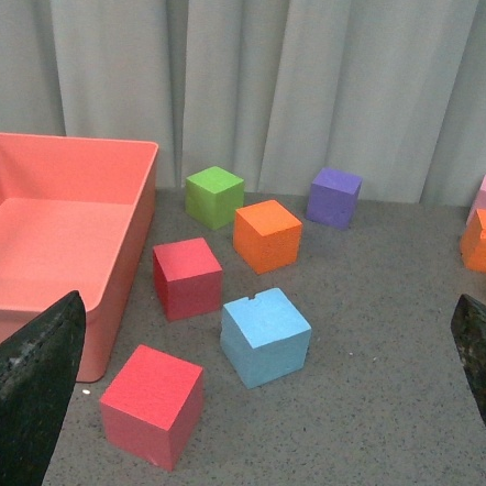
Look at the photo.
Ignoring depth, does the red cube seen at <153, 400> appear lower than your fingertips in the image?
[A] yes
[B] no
A

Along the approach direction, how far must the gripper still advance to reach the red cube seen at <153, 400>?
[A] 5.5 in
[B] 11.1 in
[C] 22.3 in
A

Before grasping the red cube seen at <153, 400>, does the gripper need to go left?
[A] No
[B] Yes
B

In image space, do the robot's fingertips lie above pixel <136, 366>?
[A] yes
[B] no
A

